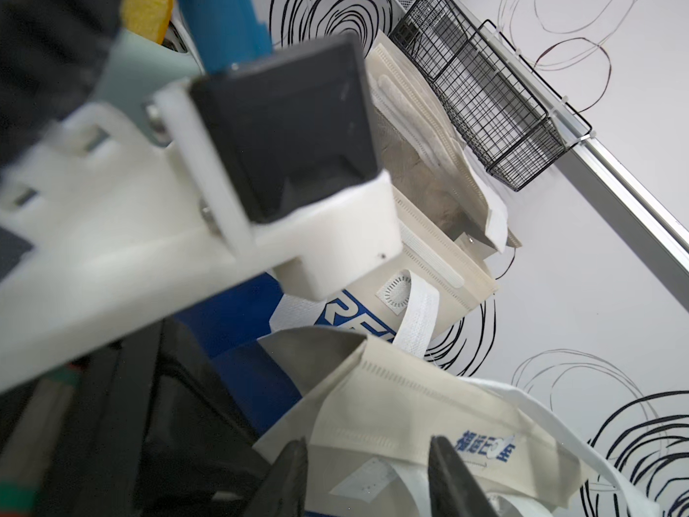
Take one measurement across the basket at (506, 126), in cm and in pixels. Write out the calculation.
Physical size ≈ 34.6 cm
Opposite edges: (412, 6), (540, 171)
Size in pixels = √((540 - 412)² + (171 - 6)²) = 209 px
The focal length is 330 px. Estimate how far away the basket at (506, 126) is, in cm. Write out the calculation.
Depth = focal length · physical size / size in pixels = 330 · 34.6 / 209 = 54.6 cm
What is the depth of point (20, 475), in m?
0.050
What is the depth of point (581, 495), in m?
0.511
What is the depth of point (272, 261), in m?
0.066
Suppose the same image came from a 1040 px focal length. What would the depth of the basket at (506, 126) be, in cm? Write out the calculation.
Depth = focal length · physical size / size in pixels = 1040 · 34.6 / 209 = 172.2 cm
